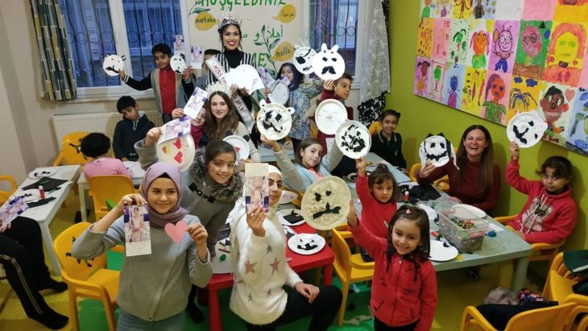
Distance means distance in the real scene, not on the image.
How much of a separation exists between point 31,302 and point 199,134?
5.45 ft

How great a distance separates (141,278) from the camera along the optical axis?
197 centimetres

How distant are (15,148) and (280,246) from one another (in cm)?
376

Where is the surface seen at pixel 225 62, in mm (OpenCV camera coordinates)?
(-696, -1054, 4062)

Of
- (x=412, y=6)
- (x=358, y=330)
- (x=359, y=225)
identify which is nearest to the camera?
(x=359, y=225)

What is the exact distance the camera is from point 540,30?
9.64ft

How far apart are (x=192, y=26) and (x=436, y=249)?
3.82m

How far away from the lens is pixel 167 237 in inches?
77.9

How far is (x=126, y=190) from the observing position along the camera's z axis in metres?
3.25

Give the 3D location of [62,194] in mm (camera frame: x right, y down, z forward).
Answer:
(-1931, 242, 3314)

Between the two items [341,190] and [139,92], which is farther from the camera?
[139,92]

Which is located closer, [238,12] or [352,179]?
[352,179]

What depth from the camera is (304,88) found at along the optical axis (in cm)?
412

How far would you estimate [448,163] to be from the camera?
344cm

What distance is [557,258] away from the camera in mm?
2469

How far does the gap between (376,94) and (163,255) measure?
3969mm

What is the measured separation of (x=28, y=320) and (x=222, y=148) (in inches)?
75.0

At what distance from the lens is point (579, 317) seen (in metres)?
2.07

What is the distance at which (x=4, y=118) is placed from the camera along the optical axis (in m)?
4.15

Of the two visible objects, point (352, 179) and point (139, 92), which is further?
point (139, 92)

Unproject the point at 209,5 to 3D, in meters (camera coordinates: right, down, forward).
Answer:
(-1.02, -1.92, 4.77)

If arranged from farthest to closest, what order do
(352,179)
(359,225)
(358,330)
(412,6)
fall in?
1. (412,6)
2. (352,179)
3. (358,330)
4. (359,225)

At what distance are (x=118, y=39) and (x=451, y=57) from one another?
12.4ft
